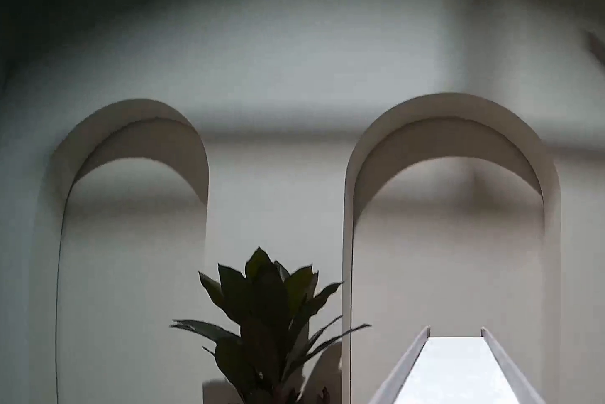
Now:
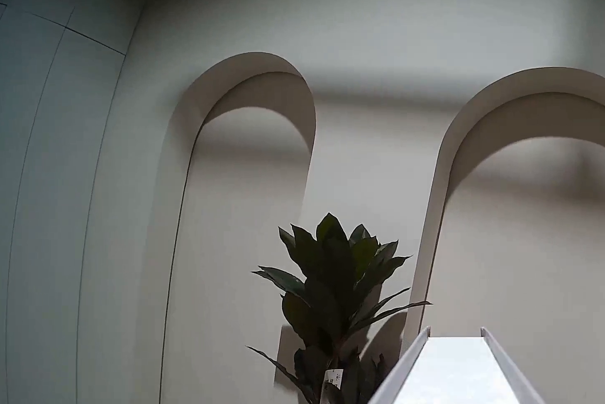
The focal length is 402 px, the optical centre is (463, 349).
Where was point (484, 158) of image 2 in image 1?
[382, 185]
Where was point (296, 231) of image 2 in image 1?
[223, 272]
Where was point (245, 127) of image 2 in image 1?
[123, 179]
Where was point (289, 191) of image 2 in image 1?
[179, 241]
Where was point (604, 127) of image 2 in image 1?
[489, 145]
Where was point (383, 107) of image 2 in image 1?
[280, 141]
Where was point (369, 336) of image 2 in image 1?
[304, 374]
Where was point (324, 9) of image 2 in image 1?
[203, 50]
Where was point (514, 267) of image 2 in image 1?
[432, 281]
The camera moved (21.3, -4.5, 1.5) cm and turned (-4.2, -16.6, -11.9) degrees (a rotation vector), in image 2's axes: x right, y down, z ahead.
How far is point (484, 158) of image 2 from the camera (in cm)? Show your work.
Match in image 1: (382, 185)
Lens distortion: small
Without the rotation = (382, 185) rotated by (4.2, 16.6, 11.9) degrees = (538, 149)
Parallax in x = 538 - 484 = 54 px
Pixels from centre = 538 - 463 = 75 px
Depth = (focal length × move right - pixels from centre × move ahead) / parallax = (402 × 21.3 - 75 × 1.5) / 54 = (8562.6 - 112.5) / 54 = 8450.1 / 54 = 156.5 cm
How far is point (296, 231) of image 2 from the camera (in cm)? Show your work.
Match in image 1: (223, 272)
Lens distortion: too large to triangulate
Estimated depth ≈ 110.3 cm
